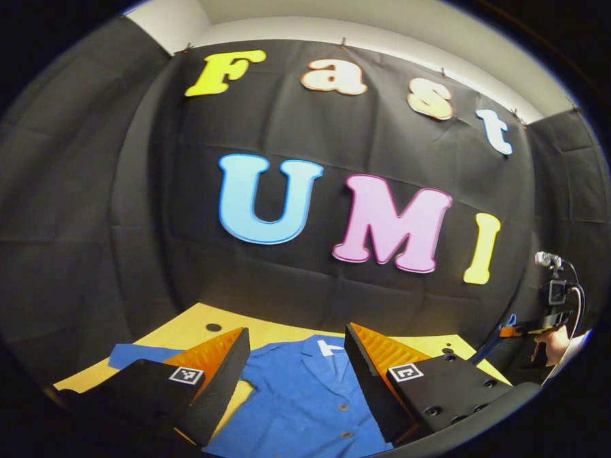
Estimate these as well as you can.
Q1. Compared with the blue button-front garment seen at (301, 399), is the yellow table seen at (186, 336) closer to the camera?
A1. no

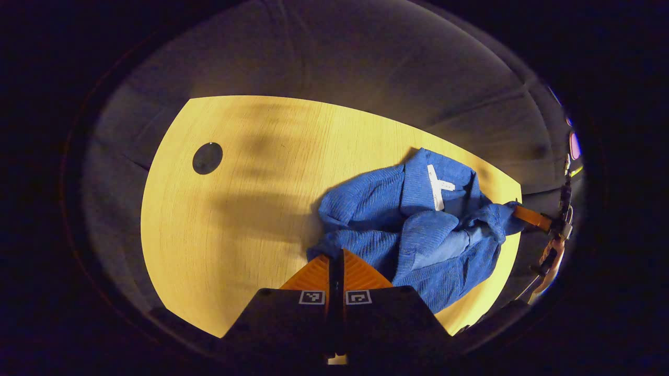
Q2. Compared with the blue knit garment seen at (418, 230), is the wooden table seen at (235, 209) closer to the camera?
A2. no

